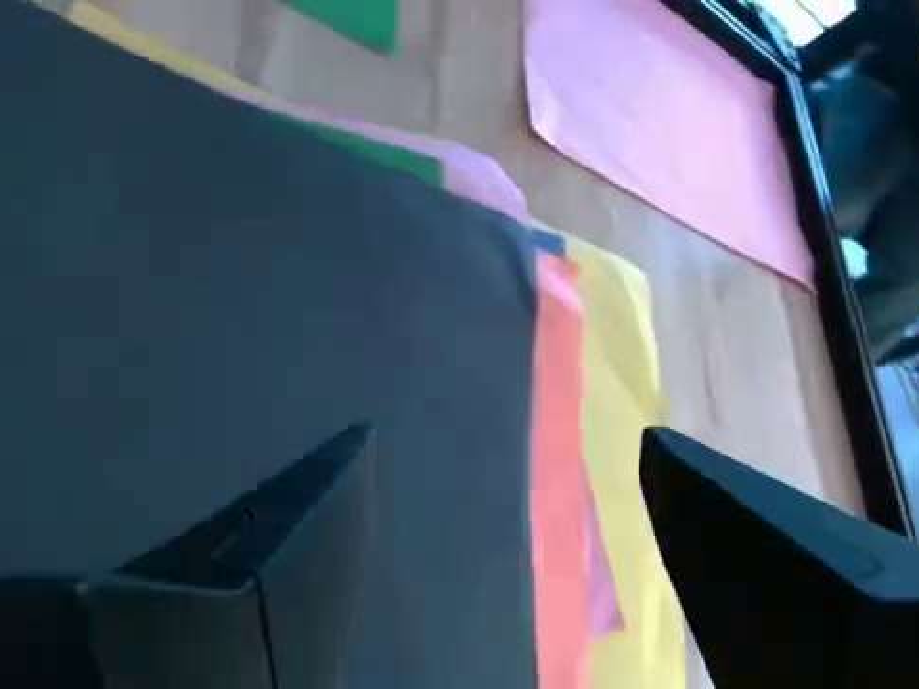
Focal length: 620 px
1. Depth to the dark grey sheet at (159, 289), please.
The z-distance from the camera to the dark grey sheet at (159, 289) is 20.8 cm.
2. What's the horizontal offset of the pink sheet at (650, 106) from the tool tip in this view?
The sideways correction needed to align the end effector with the pink sheet at (650, 106) is 12.9 cm to the right.
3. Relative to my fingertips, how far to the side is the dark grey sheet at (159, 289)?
Lining my fingers up with the dark grey sheet at (159, 289) takes a sideways move of 11.0 cm to the left.
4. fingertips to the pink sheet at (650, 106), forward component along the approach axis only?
The pink sheet at (650, 106) lies ahead of the gripper tips, along the gripper axis, by 38.6 cm.
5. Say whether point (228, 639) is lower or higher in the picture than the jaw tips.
Point (228, 639) is lower in the picture.
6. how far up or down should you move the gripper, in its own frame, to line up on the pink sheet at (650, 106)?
In the end effector frame, the vertical misalignment between the approach axis and the pink sheet at (650, 106) is 6.2 cm up.
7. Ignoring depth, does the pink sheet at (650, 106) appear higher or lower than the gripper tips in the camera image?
The pink sheet at (650, 106) is higher in the camera image.
